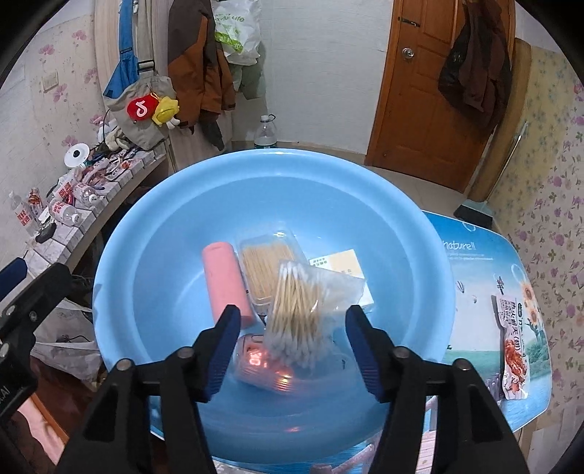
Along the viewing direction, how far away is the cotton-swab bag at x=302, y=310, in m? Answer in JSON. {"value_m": 0.152}
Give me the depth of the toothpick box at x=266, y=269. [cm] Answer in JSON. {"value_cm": 21.9}
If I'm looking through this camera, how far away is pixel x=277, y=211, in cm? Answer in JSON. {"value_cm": 24.6}
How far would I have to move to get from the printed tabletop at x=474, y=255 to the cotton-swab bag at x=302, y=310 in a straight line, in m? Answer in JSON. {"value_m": 0.307}
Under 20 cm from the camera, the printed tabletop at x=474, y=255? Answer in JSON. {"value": false}
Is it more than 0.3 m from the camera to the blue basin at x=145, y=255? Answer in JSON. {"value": false}
